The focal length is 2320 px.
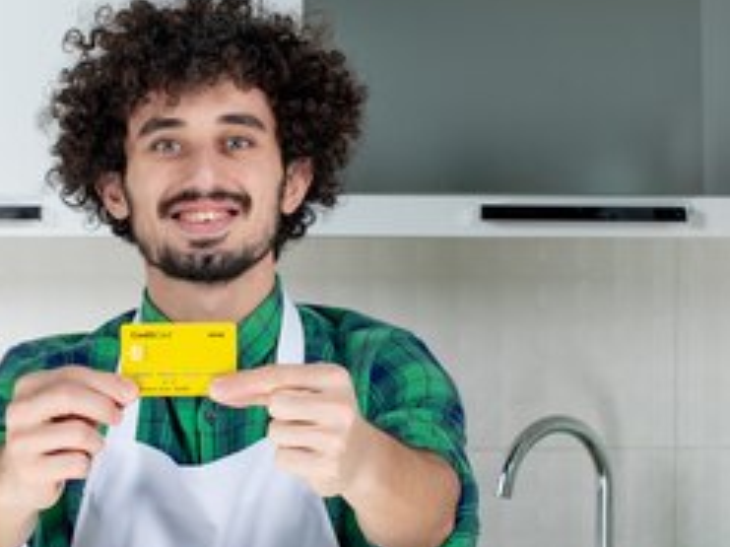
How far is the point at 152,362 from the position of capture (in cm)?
181

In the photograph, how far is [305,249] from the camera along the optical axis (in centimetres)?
314

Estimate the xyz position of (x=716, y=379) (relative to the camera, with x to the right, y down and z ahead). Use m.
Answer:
(0.48, 0.14, 3.20)

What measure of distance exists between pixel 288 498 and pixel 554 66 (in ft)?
2.59

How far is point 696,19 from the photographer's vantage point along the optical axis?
112 inches

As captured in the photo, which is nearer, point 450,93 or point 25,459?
point 25,459

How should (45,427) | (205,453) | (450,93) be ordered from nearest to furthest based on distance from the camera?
(45,427)
(205,453)
(450,93)

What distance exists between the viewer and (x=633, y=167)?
2.85 meters

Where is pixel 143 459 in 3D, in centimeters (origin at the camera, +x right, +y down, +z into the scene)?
(-22, 18, 230)

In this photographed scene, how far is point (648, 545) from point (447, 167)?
684 millimetres

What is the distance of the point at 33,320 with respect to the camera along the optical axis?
123 inches

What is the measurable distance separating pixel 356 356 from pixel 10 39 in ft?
2.22

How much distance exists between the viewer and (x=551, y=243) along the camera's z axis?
317 centimetres

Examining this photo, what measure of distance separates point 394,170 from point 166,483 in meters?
0.65

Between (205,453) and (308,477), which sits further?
(205,453)

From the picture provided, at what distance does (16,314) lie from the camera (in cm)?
311

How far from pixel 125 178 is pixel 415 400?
38 cm

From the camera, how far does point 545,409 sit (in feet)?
10.4

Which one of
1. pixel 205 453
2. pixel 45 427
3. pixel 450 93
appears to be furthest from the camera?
pixel 450 93

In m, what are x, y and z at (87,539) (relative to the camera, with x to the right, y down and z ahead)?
(-0.28, 0.27, 2.31)

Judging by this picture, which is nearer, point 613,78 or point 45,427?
point 45,427

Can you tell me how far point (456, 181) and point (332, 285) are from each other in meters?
0.38

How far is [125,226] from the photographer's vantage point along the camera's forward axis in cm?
237
